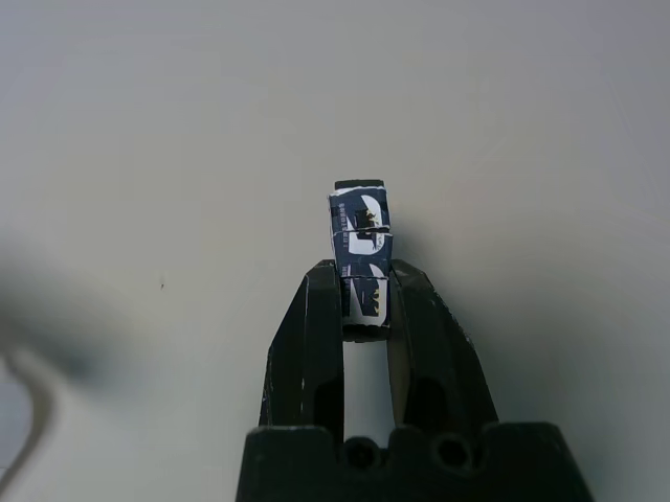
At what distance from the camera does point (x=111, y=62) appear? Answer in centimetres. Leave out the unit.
19.9

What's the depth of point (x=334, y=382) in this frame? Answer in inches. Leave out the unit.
3.1

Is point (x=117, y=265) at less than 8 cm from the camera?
no

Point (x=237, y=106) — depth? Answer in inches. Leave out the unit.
7.2

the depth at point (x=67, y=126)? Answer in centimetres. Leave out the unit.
18.7

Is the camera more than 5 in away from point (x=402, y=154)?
yes

